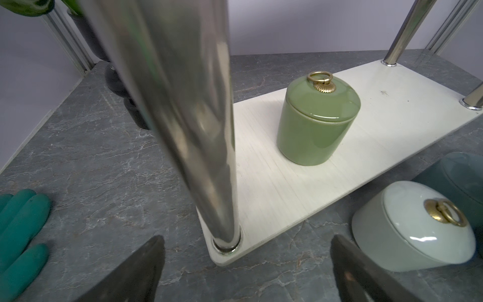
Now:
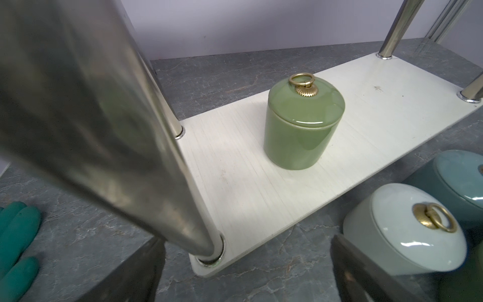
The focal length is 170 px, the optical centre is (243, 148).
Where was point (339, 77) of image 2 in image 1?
[346, 81]
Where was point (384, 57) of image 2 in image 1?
[389, 64]
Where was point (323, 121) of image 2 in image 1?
[339, 116]
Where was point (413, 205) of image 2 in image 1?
[425, 201]
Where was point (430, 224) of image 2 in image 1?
[442, 218]
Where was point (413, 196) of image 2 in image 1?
[424, 192]
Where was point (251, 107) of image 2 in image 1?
[263, 105]
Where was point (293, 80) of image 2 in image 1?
[311, 77]
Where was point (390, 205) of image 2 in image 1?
[402, 200]
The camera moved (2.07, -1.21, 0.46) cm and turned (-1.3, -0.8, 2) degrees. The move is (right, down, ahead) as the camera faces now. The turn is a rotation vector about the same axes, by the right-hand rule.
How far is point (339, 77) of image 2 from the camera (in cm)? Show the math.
In image 1: (346, 81)
Lens distortion: small
Without the rotation = (346, 81) rotated by (1.3, 0.8, -2) degrees = (348, 72)
Shift in x = 348 − 339 = 9 px, too small to triangulate
Depth ≈ 32.7 cm
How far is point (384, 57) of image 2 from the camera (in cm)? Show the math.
In image 1: (389, 64)
Lens distortion: small, but non-square pixels can throw off triangulation
Depth ≈ 36.2 cm
